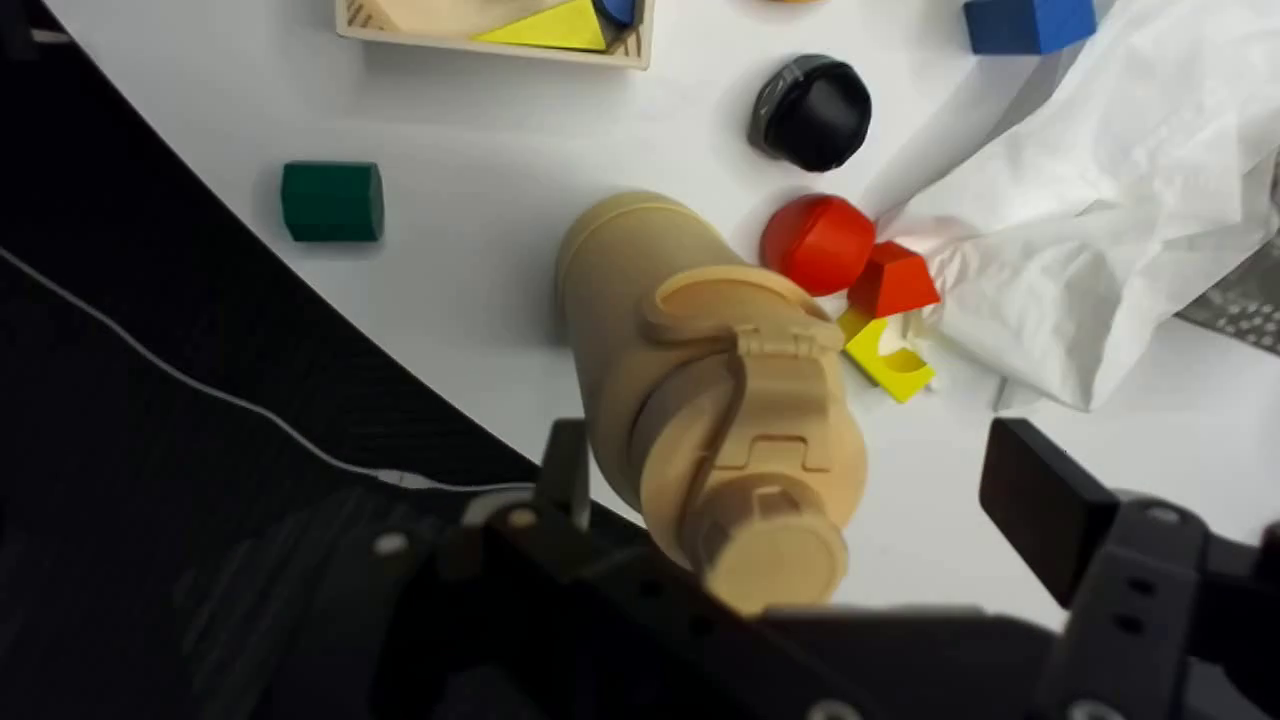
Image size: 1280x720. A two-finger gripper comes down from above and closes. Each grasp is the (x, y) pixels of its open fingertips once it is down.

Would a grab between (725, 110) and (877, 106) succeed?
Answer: Yes

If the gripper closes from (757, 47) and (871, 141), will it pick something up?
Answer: Yes

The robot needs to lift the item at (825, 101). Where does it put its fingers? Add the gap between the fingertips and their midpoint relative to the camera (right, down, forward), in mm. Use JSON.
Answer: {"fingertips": [[787, 185], [822, 35]], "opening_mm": 78, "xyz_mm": [86, -134, 395]}

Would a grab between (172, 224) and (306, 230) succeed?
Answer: No

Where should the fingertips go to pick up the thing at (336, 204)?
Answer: [[275, 194], [404, 199]]

